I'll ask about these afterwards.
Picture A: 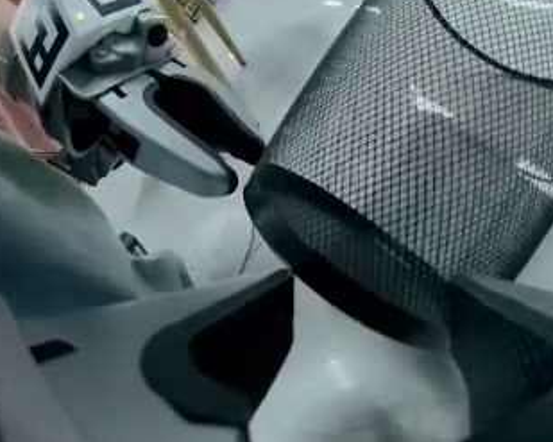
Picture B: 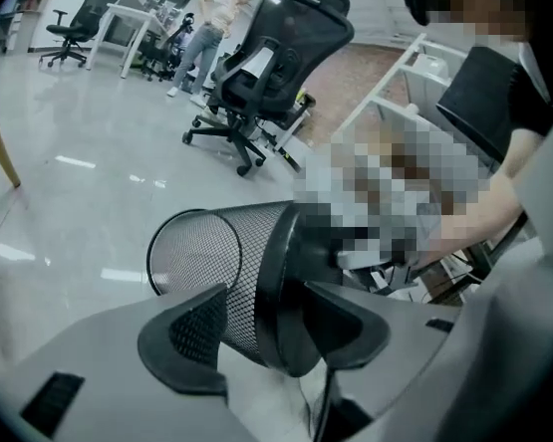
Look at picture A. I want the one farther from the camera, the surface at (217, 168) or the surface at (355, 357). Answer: the surface at (355, 357)
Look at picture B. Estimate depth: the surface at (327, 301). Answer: 2.8 inches
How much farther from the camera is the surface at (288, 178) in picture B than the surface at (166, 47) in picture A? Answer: 52.5 inches
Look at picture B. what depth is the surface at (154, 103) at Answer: 31.8 inches
